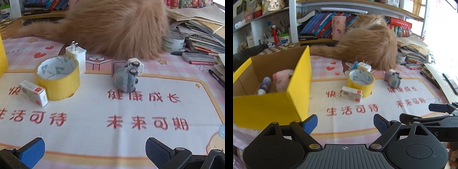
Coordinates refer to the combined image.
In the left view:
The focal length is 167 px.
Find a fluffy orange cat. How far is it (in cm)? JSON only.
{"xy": [118, 20], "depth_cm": 34.4}
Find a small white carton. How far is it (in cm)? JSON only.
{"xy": [33, 92], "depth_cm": 25.8}
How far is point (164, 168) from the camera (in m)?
0.067
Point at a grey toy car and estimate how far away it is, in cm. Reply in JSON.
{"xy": [126, 78], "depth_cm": 27.6}
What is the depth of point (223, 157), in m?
0.068
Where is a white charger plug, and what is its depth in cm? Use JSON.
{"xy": [77, 55], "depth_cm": 30.9}
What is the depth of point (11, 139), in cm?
22.1
